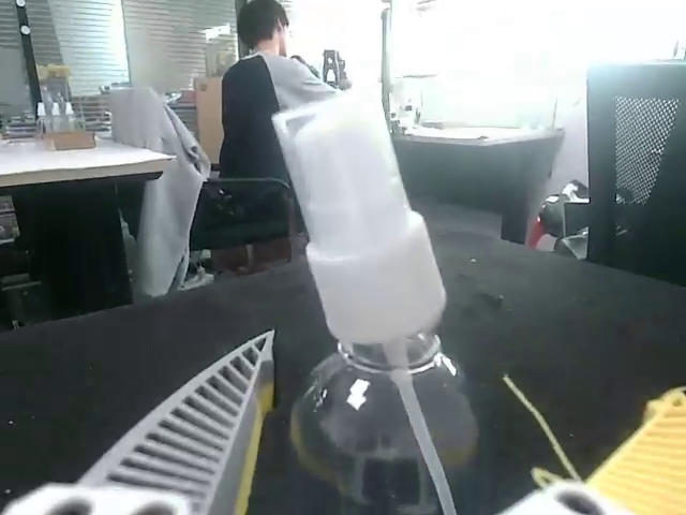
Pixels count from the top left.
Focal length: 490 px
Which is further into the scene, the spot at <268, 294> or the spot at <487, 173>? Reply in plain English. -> It would be the spot at <487, 173>.
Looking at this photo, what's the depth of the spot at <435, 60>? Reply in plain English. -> 9.1ft or so.
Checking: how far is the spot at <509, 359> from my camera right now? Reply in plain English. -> 1.0ft, roughly.
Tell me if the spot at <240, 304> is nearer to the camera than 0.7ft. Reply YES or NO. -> NO
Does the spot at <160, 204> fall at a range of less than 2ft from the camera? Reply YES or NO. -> NO
